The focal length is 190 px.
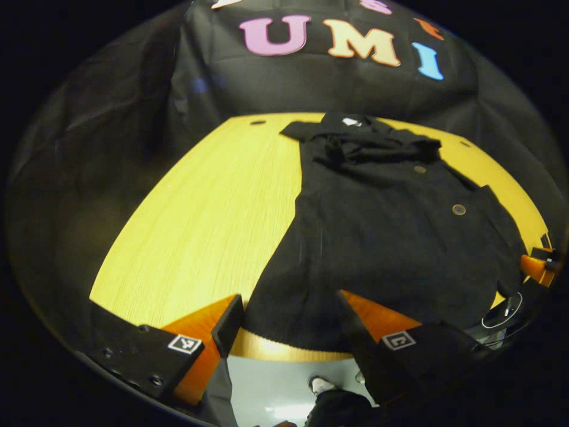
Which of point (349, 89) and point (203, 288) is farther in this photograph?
point (349, 89)

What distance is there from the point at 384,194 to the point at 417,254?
0.346 ft

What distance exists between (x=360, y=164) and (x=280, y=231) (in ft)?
0.599

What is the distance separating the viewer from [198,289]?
14.6 centimetres

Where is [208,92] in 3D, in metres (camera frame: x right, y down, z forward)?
(-0.357, -0.650, 0.658)

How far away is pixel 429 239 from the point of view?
160 mm

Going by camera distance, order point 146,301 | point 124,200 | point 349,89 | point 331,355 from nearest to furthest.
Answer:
point 331,355
point 146,301
point 124,200
point 349,89

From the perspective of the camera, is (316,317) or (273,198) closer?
(316,317)

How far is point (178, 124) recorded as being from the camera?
681 millimetres

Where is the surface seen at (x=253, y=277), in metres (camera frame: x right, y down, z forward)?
(-0.028, 0.064, 0.156)

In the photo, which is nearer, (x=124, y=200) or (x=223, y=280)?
(x=223, y=280)

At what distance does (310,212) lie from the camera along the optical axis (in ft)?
0.687

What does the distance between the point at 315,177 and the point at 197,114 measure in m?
0.825

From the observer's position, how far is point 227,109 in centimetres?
73.1

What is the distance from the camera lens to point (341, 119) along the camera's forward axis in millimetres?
466

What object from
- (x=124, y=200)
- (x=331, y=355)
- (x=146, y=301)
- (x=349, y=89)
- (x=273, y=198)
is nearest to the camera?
(x=331, y=355)

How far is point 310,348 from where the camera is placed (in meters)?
0.102

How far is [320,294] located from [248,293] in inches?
2.37

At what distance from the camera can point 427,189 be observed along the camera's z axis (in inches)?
8.43

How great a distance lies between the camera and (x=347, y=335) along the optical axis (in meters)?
0.097

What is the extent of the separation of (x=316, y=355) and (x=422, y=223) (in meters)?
0.191

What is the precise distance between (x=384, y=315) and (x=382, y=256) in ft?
0.254

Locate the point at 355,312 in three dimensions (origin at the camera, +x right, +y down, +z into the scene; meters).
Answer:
(0.046, 0.072, 0.100)
